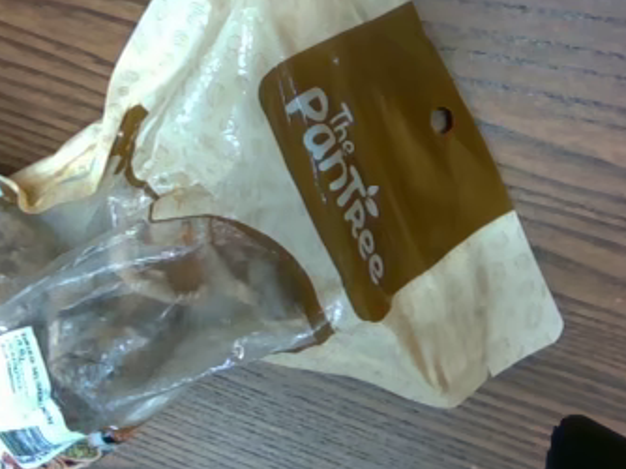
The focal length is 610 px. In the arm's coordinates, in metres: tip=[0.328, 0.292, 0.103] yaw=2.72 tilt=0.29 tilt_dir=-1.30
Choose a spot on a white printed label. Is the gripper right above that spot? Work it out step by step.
White printed label: at (12, 389)
Spot straight below the gripper: (307, 304)
Error right in the picture ≈ -0.096 m
Error up in the picture ≈ -0.040 m
Picture right, in the arm's axes = (cos(yaw), sin(yaw)) = (cos(2.72), sin(2.72)) = (-0.912, 0.409)
Picture up, in the arm's axes = (-sin(yaw), cos(yaw)) = (-0.409, -0.912)
Move = error right × picture right + error up × picture up = -0.096 × (-0.912, 0.409) + (-0.040) × (-0.409, -0.912) = (0.104, -0.003) m
Target = tip + move = (0.328, 0.292) + (0.104, -0.003) = (0.432, 0.289) m
Distance to move = √(0.104² + (-0.003)²) = 0.104 m
Lined up (within 0.02 m)? 0.104 ≥ 0.02, so no
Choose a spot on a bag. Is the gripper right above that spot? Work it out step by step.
Bag: at (227, 224)
Spot straight below the gripper: (307, 304)
Error right in the picture ≈ -0.024 m
Error up in the picture ≈ 0.018 m
Picture right, in the arm's axes = (cos(yaw), sin(yaw)) = (cos(2.72), sin(2.72)) = (-0.912, 0.409)
Picture up, in the arm's axes = (-sin(yaw), cos(yaw)) = (-0.409, -0.912)
Move = error right × picture right + error up × picture up = -0.024 × (-0.912, 0.409) + 0.018 × (-0.409, -0.912) = (0.015, -0.026) m
Target = tip + move = (0.328, 0.292) + (0.015, -0.026) = (0.343, 0.266) m
Distance to move = √(0.015² + (-0.026)²) = 0.030 m
Lined up (within 0.02 m)? 0.030 ≥ 0.02, so no
